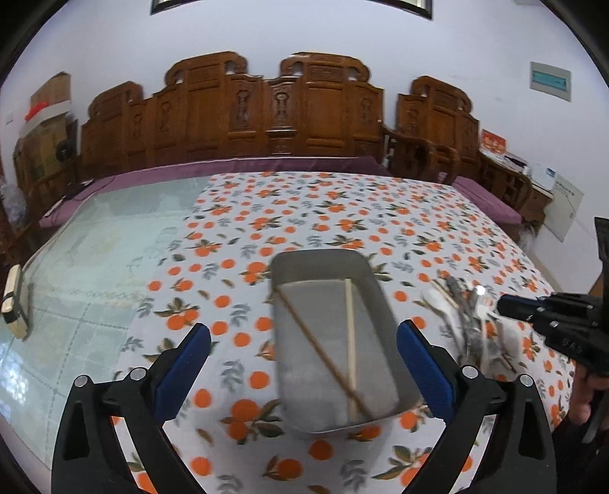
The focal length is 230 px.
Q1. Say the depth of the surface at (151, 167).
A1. The depth of the surface at (151, 167) is 114.6 centimeters.

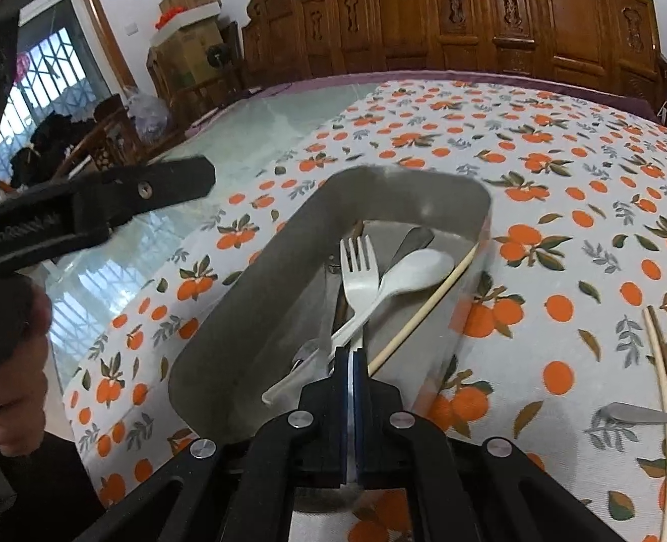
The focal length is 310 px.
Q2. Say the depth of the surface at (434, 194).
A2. The depth of the surface at (434, 194) is 21.3 centimeters.

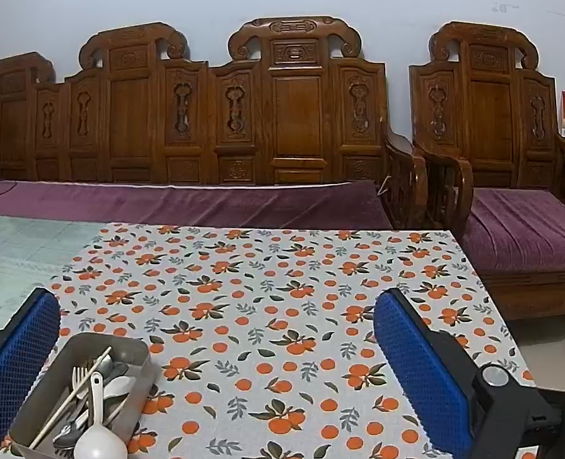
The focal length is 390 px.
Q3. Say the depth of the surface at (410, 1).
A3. The depth of the surface at (410, 1) is 129.1 centimeters.

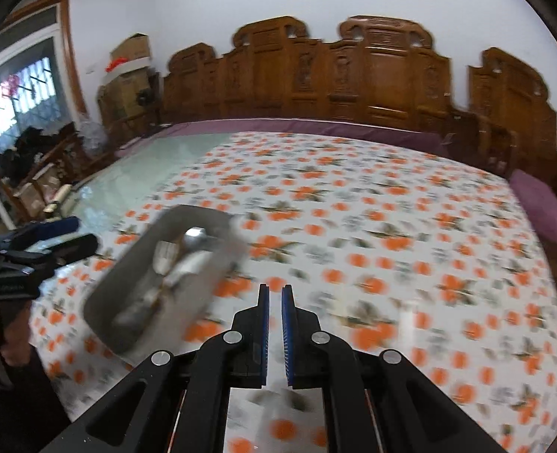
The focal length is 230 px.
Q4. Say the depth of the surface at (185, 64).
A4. The depth of the surface at (185, 64) is 137.6 centimeters.

